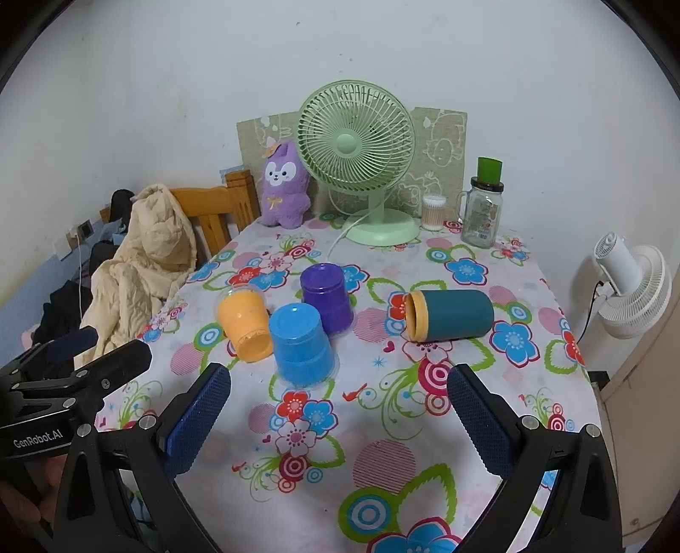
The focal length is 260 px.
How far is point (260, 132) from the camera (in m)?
0.59
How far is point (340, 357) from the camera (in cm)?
31.3
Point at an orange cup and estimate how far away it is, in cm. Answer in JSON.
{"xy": [242, 312], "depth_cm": 30.3}
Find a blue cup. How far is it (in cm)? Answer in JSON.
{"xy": [303, 354], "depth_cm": 25.0}
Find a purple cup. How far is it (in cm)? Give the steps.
Location: (322, 281)
Endpoints: (317, 264), (334, 333)
Apparent span = sqrt((334 - 317)^2 + (333 - 264)^2) = 71 px
Physical span ≈ 9.0 cm
Distance from the camera = focal length * physical span / apparent span = 260 * 9.0 / 71 = 33.0 cm
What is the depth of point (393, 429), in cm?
23.3
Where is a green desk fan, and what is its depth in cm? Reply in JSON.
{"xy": [355, 131], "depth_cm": 36.4}
